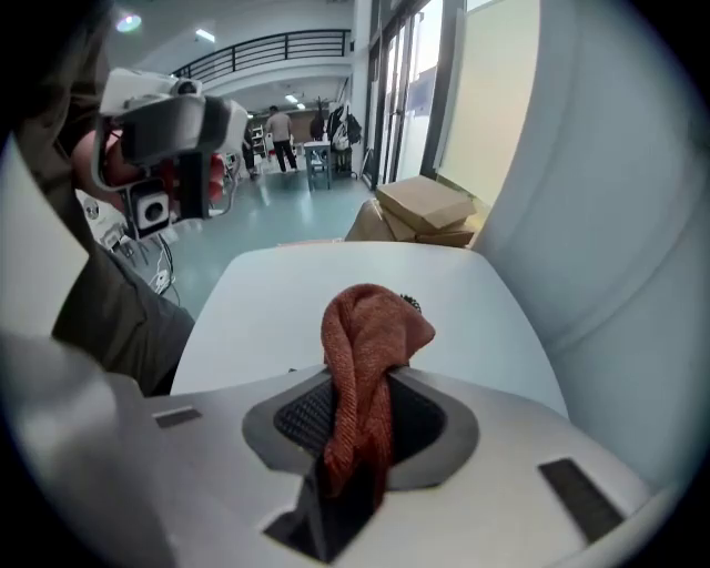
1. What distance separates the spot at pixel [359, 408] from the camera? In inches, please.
Roughly 3.2 inches.
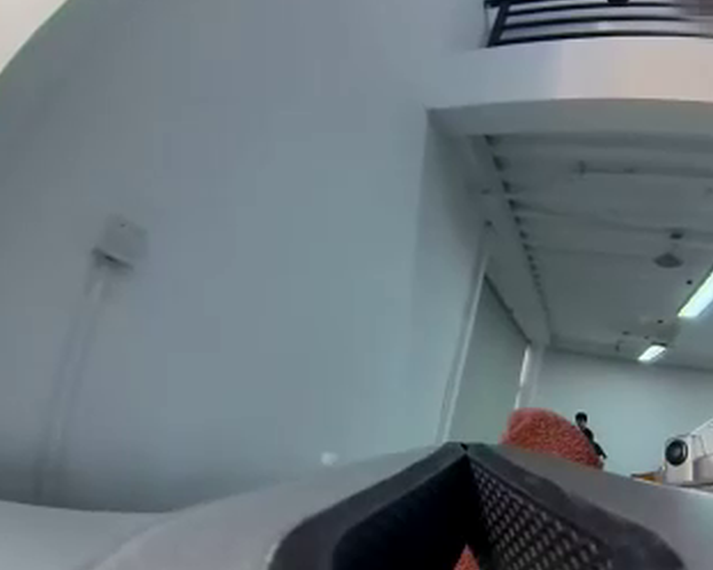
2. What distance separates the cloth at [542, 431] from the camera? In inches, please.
Roughly 6.1 inches.
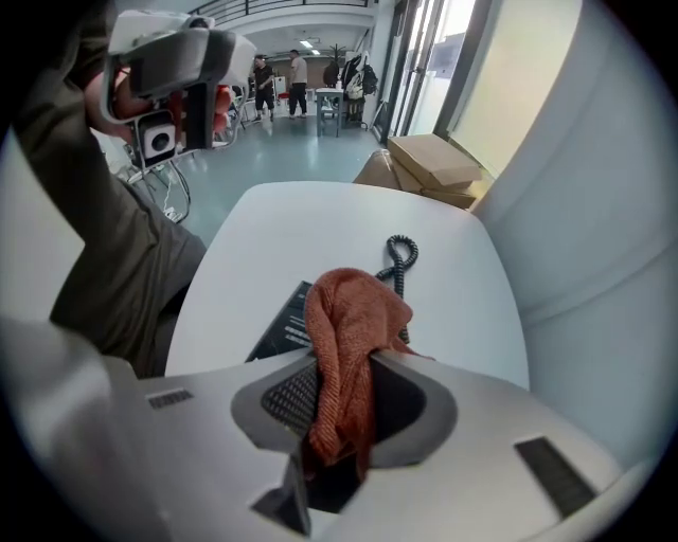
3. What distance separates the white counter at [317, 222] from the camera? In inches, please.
Roughly 11.0 inches.
